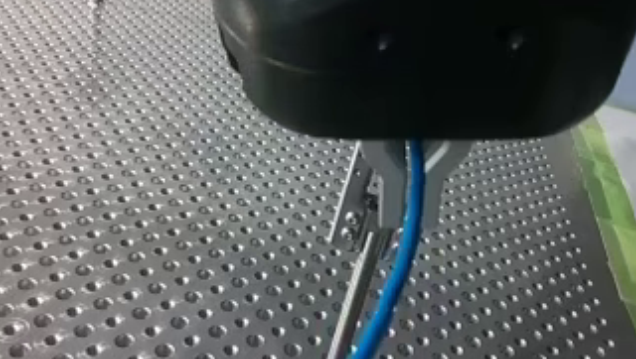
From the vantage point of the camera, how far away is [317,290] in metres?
0.359

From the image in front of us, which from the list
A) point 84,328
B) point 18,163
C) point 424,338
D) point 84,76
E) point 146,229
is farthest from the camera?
point 84,76

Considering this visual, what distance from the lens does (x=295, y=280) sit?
0.362 meters

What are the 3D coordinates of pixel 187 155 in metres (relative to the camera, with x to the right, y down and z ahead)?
(-0.097, -0.018, 0.460)

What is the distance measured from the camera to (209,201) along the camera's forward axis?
415 millimetres

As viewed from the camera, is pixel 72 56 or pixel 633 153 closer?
pixel 72 56

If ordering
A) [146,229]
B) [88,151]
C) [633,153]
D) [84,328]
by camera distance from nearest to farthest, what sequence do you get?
[84,328]
[146,229]
[88,151]
[633,153]

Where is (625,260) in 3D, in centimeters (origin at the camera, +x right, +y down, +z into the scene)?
(23.8, 6.3, 45.4)

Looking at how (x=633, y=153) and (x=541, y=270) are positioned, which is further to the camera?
(x=633, y=153)

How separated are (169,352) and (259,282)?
2.71 inches

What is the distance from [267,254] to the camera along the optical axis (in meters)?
0.380

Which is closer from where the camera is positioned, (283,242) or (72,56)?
(283,242)

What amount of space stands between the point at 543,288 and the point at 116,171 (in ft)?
0.993

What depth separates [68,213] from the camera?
1.239ft

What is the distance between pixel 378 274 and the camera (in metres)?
0.389

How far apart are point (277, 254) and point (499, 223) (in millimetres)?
189

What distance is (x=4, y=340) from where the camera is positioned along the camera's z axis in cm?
29.0

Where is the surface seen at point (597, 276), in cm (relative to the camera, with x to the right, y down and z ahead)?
(20.4, 7.1, 42.8)

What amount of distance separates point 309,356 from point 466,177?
0.863 ft

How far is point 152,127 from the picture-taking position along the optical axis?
0.489 m

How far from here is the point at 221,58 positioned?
639 millimetres

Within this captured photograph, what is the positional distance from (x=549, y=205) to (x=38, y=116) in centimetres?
41.3

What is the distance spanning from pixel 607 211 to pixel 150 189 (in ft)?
1.257
